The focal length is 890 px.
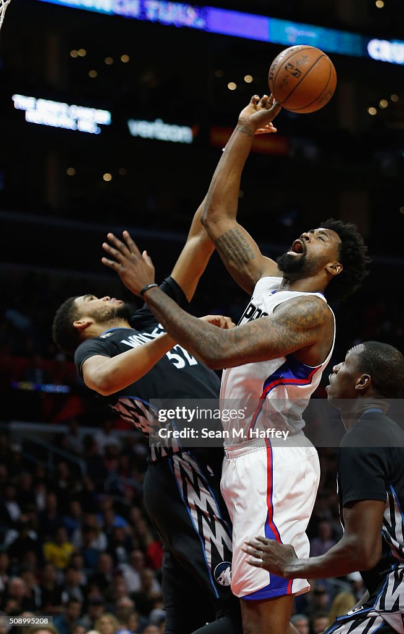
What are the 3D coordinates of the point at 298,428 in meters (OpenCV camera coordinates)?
(0.41, 0.47, 3.75)

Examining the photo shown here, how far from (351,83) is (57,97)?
1011 cm

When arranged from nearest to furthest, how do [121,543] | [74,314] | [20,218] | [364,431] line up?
[364,431] → [74,314] → [121,543] → [20,218]

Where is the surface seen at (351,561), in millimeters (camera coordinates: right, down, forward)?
(528, 861, 3129)

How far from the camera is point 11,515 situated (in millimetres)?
11133

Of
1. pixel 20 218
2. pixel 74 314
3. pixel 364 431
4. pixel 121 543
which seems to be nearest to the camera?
pixel 364 431

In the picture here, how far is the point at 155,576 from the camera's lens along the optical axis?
1062cm

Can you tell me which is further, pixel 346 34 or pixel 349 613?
pixel 346 34

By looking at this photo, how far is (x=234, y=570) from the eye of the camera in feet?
11.7

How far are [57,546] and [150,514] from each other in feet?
22.4

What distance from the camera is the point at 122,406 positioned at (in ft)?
14.4

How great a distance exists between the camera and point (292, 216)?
943 inches

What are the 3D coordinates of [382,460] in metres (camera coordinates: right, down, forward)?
(0.66, 0.52, 3.25)

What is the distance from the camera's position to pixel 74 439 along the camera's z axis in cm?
1395

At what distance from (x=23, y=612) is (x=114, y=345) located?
5.26 meters

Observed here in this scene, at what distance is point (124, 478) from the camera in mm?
13438

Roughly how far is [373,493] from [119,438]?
41.3ft

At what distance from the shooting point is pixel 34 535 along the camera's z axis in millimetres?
10398

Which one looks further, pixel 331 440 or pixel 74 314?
pixel 331 440

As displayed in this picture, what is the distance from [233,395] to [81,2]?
16705 mm

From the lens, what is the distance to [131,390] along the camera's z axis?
169 inches

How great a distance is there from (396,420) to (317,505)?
9088mm

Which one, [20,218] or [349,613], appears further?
[20,218]
